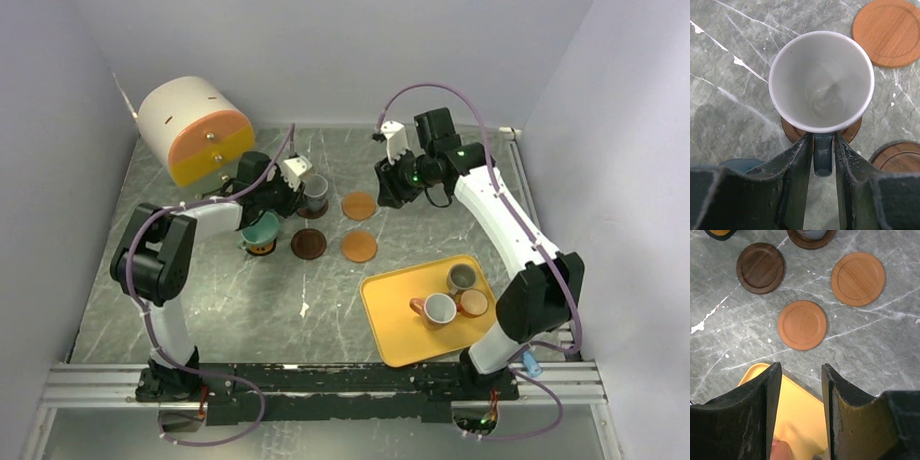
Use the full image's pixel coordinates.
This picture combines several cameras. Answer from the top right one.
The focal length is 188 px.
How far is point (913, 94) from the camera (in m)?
0.212
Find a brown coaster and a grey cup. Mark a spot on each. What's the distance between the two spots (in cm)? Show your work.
Brown coaster: pixel (851, 131), depth ~ 20.2 cm
Grey cup: pixel (821, 81), depth ~ 16.7 cm
Difference across the image ~ 5.6 cm
Depth difference = 20.2 - 16.7 = 3.5 cm
Straight-line distance = sqrt(difference across the image**2 + depth difference**2) = sqrt(5.6**2 + 3.5**2) = 6.6 cm
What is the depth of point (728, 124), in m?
0.216
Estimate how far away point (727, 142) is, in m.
0.213
